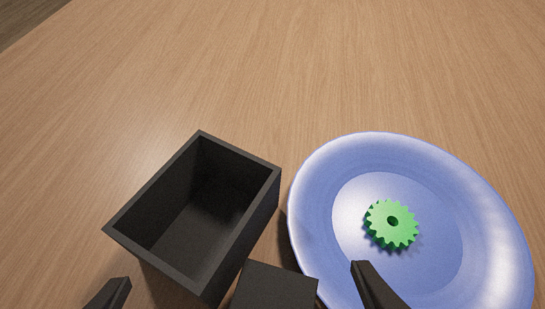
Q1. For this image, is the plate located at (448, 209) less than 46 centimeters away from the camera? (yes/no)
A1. yes

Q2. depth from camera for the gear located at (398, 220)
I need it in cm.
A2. Approximately 27.0 centimeters.

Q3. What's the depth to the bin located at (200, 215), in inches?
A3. Maybe 11.1 inches.

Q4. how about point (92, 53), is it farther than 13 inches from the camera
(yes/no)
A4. yes

